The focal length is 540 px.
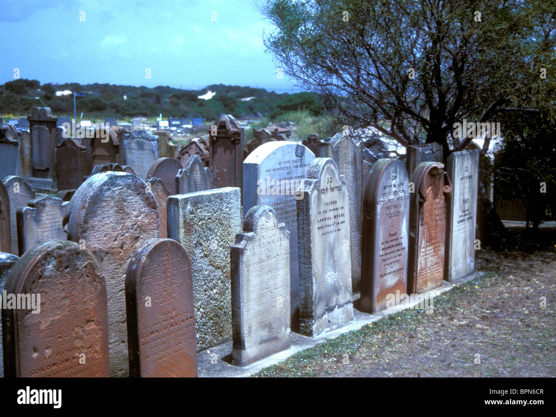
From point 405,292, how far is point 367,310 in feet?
2.79

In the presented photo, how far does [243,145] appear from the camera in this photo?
1246 centimetres

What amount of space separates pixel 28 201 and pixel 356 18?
19.3 feet

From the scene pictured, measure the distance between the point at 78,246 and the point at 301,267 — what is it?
108 inches

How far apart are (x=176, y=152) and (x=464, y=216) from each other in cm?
1067

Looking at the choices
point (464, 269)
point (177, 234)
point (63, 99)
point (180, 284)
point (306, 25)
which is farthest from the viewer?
point (63, 99)

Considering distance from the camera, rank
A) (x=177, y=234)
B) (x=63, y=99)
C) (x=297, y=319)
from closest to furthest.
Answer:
(x=177, y=234), (x=297, y=319), (x=63, y=99)

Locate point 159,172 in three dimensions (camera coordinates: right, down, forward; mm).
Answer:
(-2290, -691, 10479)

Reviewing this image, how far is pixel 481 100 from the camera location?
9383 mm

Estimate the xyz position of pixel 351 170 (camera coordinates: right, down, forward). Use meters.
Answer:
(1.01, -0.52, 7.48)

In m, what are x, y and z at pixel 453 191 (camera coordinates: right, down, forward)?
(2.67, -0.26, 8.21)

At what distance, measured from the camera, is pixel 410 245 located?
297 inches

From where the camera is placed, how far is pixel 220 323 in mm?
5976

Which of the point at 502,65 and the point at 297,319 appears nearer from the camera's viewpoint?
the point at 297,319

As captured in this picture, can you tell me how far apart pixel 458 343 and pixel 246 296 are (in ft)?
8.35

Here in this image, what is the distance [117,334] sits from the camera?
492cm

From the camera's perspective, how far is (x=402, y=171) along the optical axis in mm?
7219

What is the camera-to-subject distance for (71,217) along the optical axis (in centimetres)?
459

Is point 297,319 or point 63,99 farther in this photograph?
point 63,99

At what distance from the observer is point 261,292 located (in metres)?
5.47

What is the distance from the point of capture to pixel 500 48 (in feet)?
28.6

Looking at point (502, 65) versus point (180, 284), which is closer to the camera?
point (180, 284)

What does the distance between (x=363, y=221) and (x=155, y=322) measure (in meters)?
3.39
